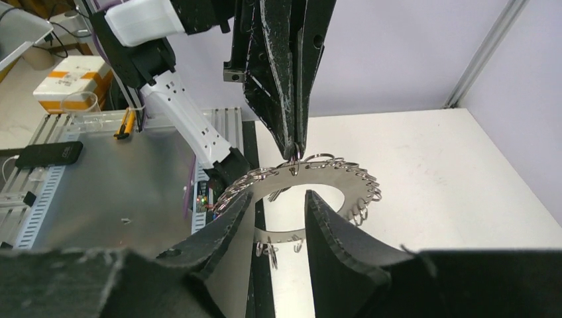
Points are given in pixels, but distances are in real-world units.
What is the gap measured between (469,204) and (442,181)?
0.083 meters

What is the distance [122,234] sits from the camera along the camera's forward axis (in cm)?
63.0

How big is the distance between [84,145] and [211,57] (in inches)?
16.95

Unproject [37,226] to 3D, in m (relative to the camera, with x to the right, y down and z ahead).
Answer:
(-0.550, 0.146, 0.638)

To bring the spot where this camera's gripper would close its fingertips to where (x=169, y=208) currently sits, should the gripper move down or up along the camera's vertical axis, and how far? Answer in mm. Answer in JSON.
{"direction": "down", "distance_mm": 94}

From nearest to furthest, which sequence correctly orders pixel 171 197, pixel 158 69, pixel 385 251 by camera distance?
pixel 385 251 < pixel 158 69 < pixel 171 197

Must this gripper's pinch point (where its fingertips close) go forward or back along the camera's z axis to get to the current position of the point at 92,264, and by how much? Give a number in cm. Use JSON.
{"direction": "back", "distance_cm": 11.8}

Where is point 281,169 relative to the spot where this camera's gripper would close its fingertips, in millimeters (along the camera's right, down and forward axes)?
(1, -12, 45)

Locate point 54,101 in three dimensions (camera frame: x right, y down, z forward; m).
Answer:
(-0.911, -0.239, 1.132)

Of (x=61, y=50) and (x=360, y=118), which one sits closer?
(x=360, y=118)

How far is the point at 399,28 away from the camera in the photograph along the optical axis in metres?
0.737

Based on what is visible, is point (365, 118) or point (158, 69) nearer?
point (158, 69)

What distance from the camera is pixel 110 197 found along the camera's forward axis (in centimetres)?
68.8

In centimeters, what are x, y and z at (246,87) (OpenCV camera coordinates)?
(-2.9, -6.2, 23.7)

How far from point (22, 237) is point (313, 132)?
2.435ft

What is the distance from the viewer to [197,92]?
2.771 feet

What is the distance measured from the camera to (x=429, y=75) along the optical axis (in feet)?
2.844

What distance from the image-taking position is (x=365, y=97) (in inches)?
35.59

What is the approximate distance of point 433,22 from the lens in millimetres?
734

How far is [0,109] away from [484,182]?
2830 millimetres

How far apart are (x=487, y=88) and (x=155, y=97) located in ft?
2.977

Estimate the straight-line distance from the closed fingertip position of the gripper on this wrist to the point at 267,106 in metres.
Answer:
0.101

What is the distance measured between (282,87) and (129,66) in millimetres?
388

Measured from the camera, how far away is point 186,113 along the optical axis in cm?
54.4

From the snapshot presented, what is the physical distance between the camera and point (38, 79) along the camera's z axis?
7.307 ft

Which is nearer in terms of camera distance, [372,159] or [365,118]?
[372,159]

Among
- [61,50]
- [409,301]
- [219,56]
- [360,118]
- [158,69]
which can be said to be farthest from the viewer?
[61,50]
